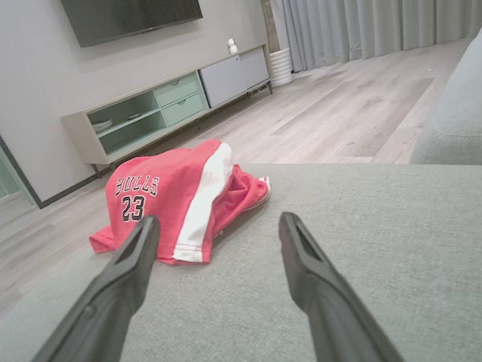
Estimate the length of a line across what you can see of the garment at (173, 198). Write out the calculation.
Physical size: about 17.7 cm
Opposite edges: (106, 187), (244, 210)
Size in pixels = sqrt((244 - 106)^2 + (210 - 187)^2) = 140 px
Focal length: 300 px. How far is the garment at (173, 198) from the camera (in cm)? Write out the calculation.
Depth = focal length * physical size / size in pixels = 300 * 17.7 / 140 = 37.9 cm
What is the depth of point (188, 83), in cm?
235.6
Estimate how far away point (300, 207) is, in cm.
35.0
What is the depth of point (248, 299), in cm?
25.3
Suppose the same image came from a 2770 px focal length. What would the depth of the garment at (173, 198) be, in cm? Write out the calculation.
Depth = focal length * physical size / size in pixels = 2770 * 17.7 / 140 = 350.2 cm
